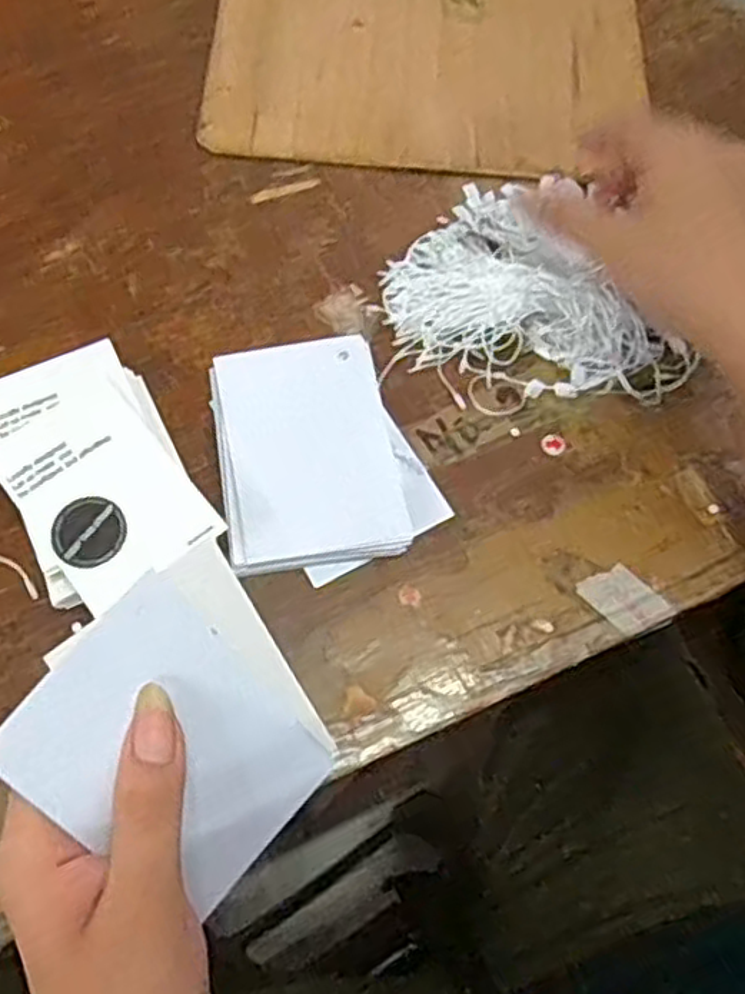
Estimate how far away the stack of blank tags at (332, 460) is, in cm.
38.0
